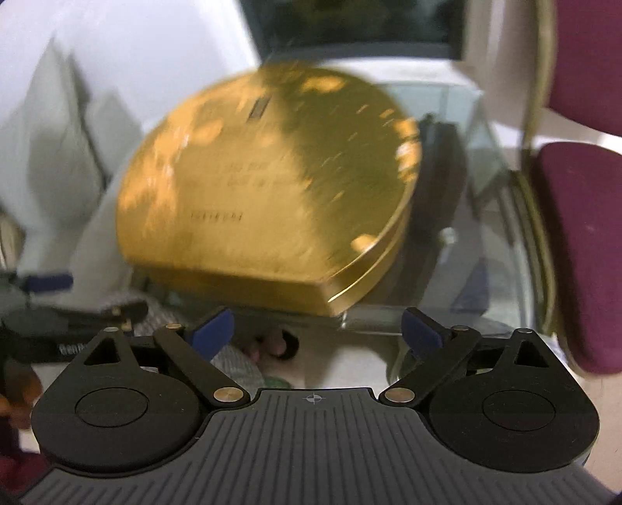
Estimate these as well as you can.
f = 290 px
Query: In terms of distance to the camera, which is greater: the point at [545, 360] or the point at [112, 237]?
Result: the point at [112, 237]
Query: Please tell me the depth of the point at [133, 170] as seen from the camera. Report lengths in mm.
Result: 304 mm
Query: Estimate how far from the lens the point at [82, 150] is. Report lengths in mm.
Result: 440 mm
Query: Could you work out the distance between the point at [112, 237] and the point at [442, 59] (mm)?
Result: 857 mm
Query: What's the distance to the point at [426, 34] from the camera position (mm)?
Result: 463 mm
